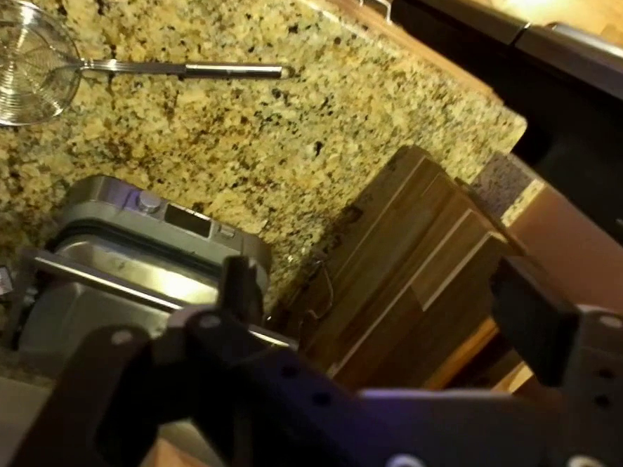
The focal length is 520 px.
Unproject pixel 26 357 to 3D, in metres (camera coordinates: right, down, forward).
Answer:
(-0.389, 0.170, 0.678)

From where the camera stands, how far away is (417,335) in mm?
556

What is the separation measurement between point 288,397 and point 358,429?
0.047ft

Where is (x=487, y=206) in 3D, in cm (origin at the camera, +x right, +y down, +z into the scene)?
(24.4, -3.7, 73.9)

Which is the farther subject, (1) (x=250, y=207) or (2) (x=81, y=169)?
(1) (x=250, y=207)

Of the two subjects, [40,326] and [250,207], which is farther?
[250,207]

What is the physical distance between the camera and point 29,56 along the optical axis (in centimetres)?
59.6

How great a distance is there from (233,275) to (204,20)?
0.548 metres

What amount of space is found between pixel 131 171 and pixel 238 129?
0.520 feet

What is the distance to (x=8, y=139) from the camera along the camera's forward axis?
646 millimetres

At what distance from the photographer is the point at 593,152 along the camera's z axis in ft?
2.246

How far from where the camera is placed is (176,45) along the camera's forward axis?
2.031 feet

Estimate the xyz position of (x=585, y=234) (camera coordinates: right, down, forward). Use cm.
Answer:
(31.3, 0.1, 61.3)

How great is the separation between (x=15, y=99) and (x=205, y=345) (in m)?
0.641

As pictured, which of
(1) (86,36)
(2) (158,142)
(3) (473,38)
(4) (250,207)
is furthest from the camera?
(3) (473,38)

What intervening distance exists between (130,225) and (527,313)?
1.922 ft

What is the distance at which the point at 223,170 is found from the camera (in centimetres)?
71.7

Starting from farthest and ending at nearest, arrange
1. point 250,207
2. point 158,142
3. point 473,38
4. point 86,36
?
1. point 473,38
2. point 250,207
3. point 158,142
4. point 86,36

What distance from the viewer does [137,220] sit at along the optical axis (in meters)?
0.658

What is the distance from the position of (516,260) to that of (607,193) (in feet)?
1.827

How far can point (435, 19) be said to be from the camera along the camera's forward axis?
125.7 cm

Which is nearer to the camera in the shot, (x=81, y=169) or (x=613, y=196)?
(x=613, y=196)

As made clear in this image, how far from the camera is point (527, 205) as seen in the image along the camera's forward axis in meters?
0.706
